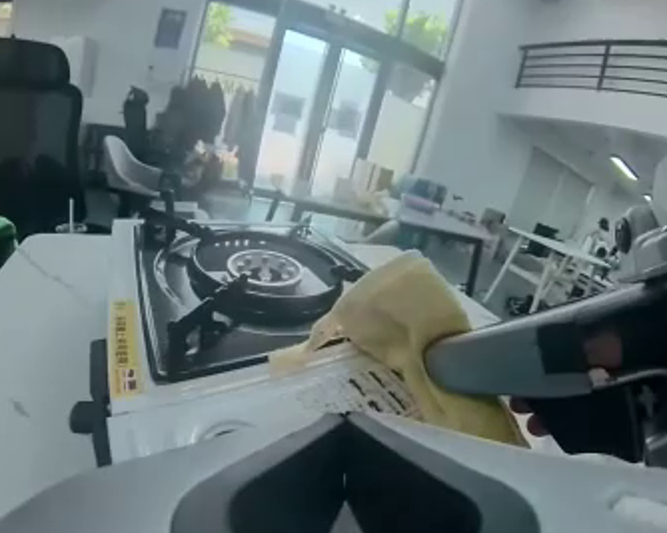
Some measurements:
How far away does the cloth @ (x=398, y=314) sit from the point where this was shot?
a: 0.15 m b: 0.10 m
a
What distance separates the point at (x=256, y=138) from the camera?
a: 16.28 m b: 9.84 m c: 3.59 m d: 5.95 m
c
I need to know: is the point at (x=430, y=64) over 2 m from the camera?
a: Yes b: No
a
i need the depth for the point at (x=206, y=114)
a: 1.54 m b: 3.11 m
b
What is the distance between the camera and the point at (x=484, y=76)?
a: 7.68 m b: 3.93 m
b
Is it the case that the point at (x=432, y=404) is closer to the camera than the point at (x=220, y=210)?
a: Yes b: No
a
